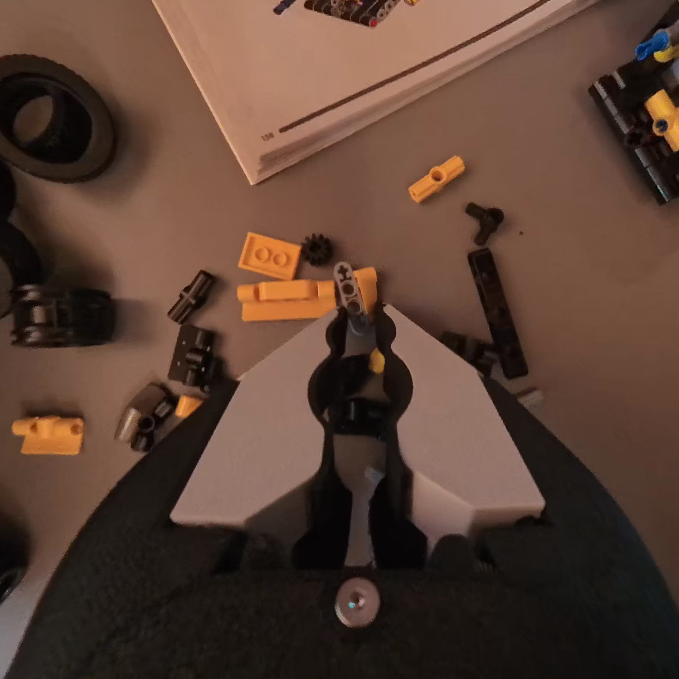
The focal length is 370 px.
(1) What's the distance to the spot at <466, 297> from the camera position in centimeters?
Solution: 15.5 centimetres
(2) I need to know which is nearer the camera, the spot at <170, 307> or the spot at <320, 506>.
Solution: the spot at <320, 506>
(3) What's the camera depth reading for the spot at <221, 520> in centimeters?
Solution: 6.5 centimetres
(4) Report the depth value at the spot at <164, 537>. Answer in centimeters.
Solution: 6.3 centimetres
